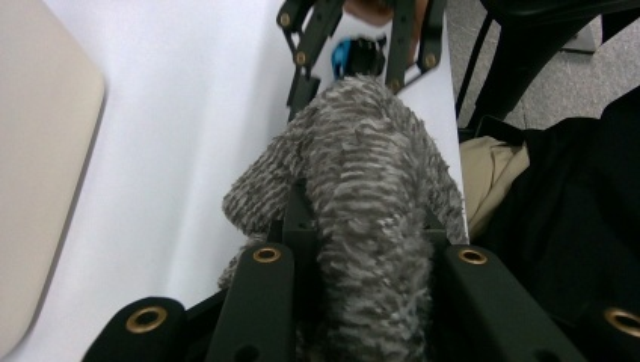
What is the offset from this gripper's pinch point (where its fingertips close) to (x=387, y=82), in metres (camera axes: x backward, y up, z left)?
(-0.068, 0.062, -0.028)

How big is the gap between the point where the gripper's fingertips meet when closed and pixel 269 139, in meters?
0.188

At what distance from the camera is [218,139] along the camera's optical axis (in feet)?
0.940

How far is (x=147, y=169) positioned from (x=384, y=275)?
262 millimetres

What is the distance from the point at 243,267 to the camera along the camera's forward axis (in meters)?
0.067

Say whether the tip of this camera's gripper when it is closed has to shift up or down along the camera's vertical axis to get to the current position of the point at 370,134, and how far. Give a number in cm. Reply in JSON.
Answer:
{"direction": "up", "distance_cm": 1.9}

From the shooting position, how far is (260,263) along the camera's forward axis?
0.069 meters

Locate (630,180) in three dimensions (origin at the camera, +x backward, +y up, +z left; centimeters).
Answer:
(-29.0, 0.1, -27.6)

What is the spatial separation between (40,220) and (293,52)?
0.208 metres

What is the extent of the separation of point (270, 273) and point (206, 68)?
0.961 feet

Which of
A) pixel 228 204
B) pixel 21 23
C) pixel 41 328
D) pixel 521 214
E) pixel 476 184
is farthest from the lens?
pixel 476 184

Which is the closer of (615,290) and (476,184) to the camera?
(615,290)

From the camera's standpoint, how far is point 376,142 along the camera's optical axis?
8.2 cm

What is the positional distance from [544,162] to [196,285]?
1.227ft

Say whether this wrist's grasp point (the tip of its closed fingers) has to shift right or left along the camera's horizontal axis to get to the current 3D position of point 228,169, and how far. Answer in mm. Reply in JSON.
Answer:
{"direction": "left", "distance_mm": 87}

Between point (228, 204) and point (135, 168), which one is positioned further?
point (135, 168)

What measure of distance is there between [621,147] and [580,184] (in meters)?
0.048

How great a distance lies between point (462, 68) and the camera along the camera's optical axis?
1.179 metres

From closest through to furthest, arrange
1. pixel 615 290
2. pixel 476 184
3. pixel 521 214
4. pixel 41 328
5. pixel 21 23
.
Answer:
1. pixel 21 23
2. pixel 41 328
3. pixel 615 290
4. pixel 521 214
5. pixel 476 184

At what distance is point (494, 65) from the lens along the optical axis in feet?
1.533

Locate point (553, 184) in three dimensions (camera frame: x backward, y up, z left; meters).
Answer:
(-0.331, -0.004, -0.237)

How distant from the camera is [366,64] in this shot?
0.231m

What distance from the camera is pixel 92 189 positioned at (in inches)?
10.49

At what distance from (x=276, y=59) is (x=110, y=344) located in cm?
30.3

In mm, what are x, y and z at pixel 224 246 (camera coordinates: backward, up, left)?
(-255, -51, 75)

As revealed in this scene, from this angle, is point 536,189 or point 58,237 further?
point 536,189

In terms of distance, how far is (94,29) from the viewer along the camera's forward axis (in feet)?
1.054
